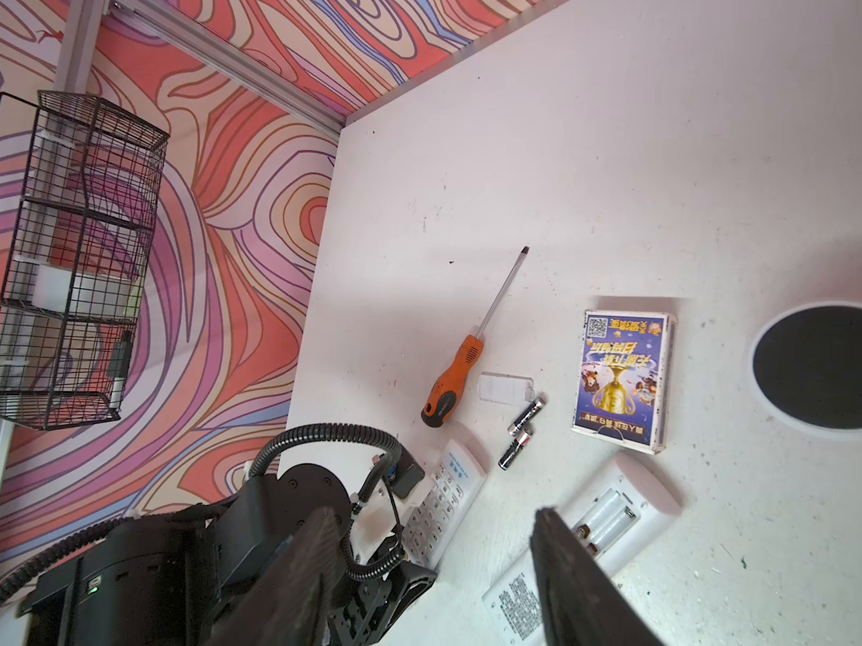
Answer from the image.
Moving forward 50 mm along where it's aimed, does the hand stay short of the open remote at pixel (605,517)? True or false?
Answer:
true
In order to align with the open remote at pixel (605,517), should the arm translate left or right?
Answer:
right
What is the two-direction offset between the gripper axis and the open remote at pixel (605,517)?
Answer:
125 mm to the right, 145 mm down
